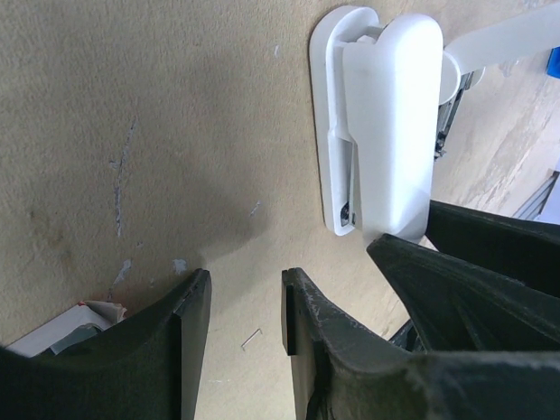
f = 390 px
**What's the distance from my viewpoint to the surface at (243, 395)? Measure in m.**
Somewhere near 0.219 m.

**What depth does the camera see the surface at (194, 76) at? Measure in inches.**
Estimated at 4.4 in.

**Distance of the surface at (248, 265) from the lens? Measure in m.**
I'd estimate 0.169 m.

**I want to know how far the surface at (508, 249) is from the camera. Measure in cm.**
I'd estimate 15.5 cm.

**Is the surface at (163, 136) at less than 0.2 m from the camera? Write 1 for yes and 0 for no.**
1

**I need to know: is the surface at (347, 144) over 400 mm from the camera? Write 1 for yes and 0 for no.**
0

